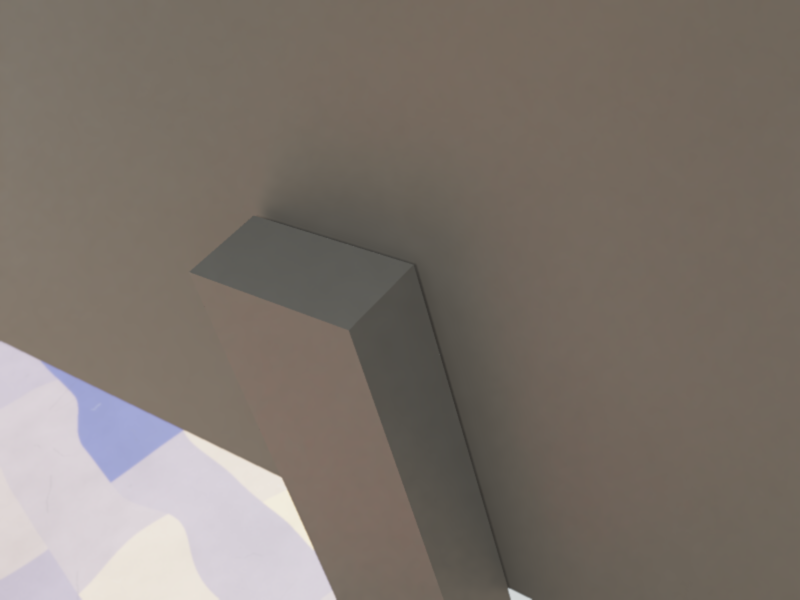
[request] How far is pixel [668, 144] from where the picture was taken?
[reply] Approx. 211 millimeters.
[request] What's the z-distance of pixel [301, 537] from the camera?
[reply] Approx. 599 millimeters.
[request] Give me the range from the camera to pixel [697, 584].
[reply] Approx. 298 millimeters.
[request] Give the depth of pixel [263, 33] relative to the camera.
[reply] Approx. 264 millimeters.
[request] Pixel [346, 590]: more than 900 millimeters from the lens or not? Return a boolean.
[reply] False
